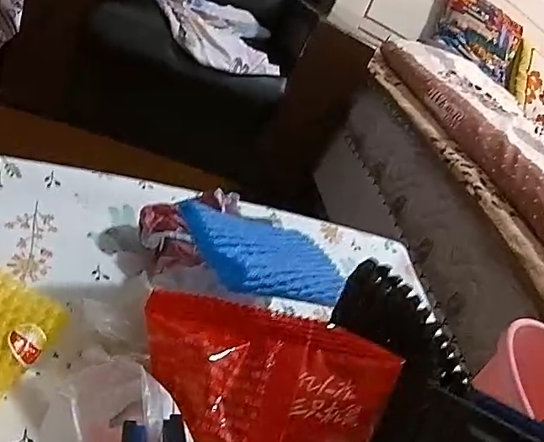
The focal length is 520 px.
Does the point at x=148, y=116 fall at a range of less than 60 cm from the camera?
nope
Does the point at x=344, y=428 fall at a range of less than 29 cm from the camera?
yep
Does the point at x=78, y=8 fall at a range of less than 200 cm from the camera?
yep
Does the point at x=236, y=188 fall at a range of less than 90 cm from the camera?
nope
Does the point at x=187, y=35 fall at a range of less than 200 cm from the camera?
yep
Does the point at x=117, y=109 fall at a range of less than 250 cm from the camera?
yep
From this vantage point, how far off is the point at x=477, y=433? Reply in plain English.
The camera sees the point at x=477, y=433 at a depth of 15 cm.
Please estimate how far the point at x=117, y=109 lies from the point at x=148, y=116. Reply in plain English.
From the point at x=117, y=109 to the point at x=148, y=116 it is 8 cm.
